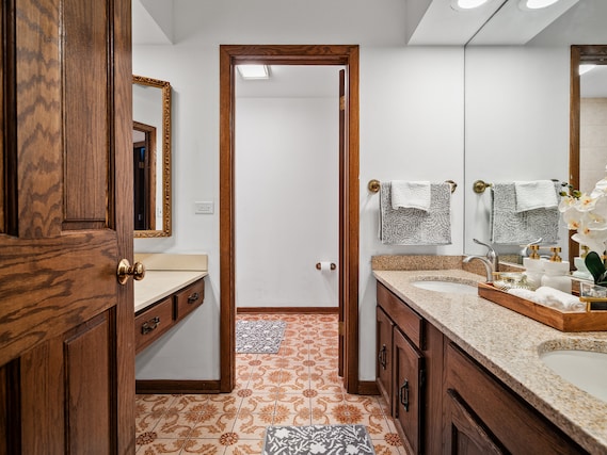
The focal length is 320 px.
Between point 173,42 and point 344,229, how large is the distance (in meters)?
1.57

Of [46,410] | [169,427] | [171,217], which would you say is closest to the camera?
[46,410]

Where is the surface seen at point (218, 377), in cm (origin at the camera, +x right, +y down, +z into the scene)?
(-53, 93, 196)

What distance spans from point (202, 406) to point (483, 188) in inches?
80.7

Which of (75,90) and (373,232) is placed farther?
(373,232)

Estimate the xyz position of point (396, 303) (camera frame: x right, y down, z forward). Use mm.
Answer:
(448, 365, 1517)

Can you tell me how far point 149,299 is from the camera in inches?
52.1

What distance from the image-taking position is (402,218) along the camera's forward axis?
6.05 feet

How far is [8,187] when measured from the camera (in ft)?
1.61

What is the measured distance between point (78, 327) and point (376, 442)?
145 cm

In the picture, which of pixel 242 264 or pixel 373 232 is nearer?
pixel 373 232

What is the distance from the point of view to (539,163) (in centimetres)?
138

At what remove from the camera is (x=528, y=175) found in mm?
1491

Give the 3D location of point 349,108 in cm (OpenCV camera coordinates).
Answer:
(28, -73, 192)

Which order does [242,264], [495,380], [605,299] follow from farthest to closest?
[242,264]
[605,299]
[495,380]

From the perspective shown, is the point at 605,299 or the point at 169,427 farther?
the point at 169,427

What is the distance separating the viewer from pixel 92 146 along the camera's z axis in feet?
2.29

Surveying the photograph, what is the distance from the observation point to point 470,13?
1580mm

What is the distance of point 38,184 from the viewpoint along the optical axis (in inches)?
21.5

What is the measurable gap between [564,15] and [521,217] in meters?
0.85

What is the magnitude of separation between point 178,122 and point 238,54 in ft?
1.79

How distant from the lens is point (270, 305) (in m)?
3.55

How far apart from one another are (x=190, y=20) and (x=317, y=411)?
7.87 ft
